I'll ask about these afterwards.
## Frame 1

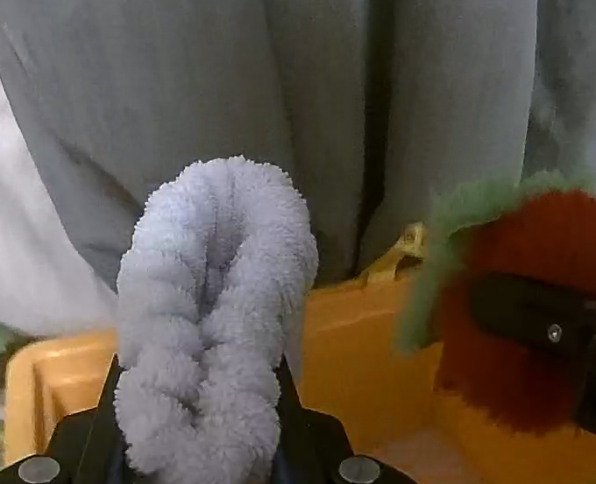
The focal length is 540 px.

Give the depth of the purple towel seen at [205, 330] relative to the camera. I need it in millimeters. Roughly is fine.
101 mm
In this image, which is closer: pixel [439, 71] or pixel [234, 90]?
pixel [234, 90]
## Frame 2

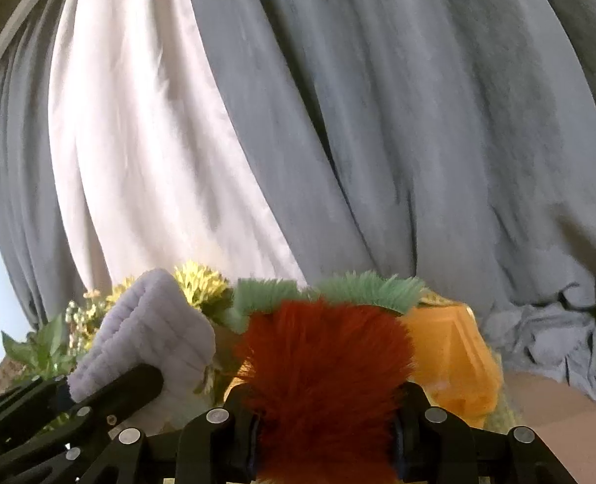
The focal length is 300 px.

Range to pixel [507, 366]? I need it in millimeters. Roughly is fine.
392 mm
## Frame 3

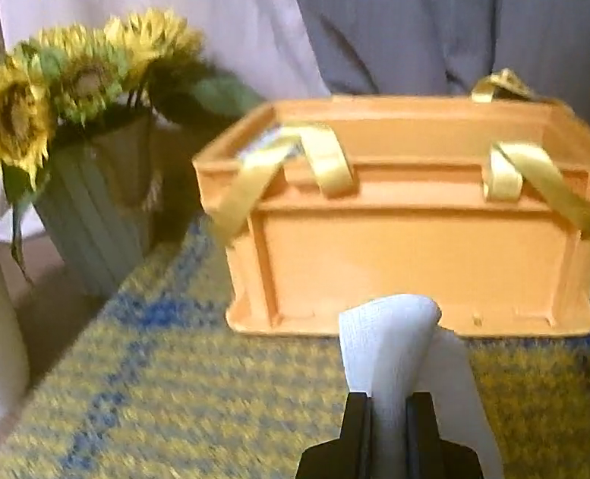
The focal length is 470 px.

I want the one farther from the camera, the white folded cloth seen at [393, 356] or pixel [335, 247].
pixel [335, 247]
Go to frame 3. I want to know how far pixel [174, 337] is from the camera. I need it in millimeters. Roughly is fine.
367 mm
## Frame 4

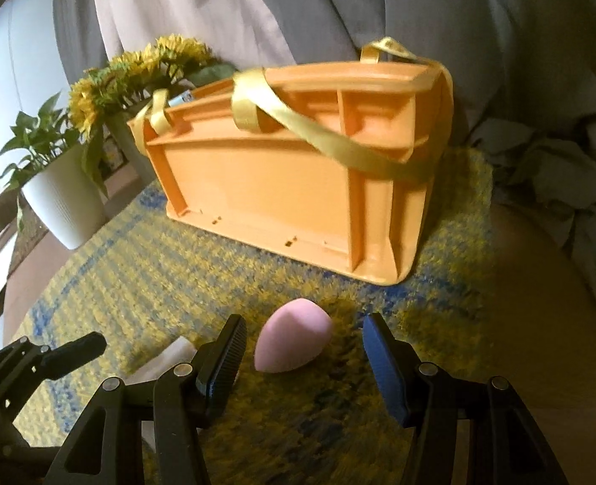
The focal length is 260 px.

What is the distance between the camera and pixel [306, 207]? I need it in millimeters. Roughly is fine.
188 mm
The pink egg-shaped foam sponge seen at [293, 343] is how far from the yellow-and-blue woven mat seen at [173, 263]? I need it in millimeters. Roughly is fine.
168 mm
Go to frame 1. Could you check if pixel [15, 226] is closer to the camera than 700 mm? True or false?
true
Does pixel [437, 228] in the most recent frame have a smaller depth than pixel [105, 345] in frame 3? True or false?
true
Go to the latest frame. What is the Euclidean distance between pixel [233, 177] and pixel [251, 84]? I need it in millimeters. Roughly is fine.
100 mm
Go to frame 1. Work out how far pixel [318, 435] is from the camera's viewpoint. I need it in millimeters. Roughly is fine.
90 mm
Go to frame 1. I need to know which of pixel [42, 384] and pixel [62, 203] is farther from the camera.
pixel [62, 203]
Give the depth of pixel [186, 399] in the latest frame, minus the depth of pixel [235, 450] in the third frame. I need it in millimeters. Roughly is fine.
-198 mm
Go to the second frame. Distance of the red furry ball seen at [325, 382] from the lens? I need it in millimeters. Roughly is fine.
77 mm
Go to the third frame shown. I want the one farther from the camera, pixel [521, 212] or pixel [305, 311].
pixel [305, 311]
